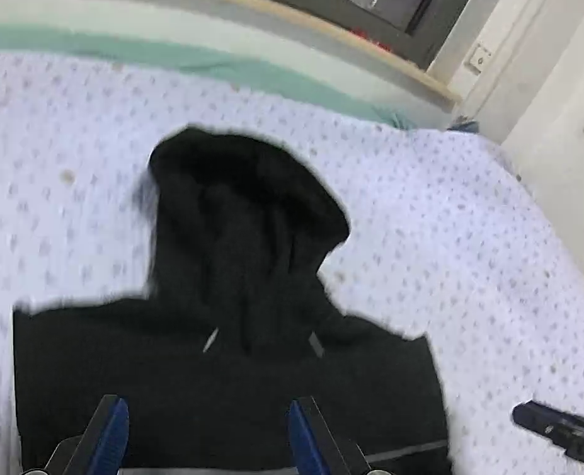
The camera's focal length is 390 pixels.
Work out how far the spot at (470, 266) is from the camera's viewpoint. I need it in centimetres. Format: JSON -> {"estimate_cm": 69.5}
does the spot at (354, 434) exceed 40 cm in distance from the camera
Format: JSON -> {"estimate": false}
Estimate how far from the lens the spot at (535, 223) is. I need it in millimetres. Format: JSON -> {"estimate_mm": 783}
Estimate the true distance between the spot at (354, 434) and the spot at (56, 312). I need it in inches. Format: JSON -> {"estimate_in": 11.6}
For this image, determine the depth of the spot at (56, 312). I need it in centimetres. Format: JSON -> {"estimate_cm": 27.3}
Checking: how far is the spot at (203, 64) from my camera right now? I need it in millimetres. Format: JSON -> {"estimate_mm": 654}
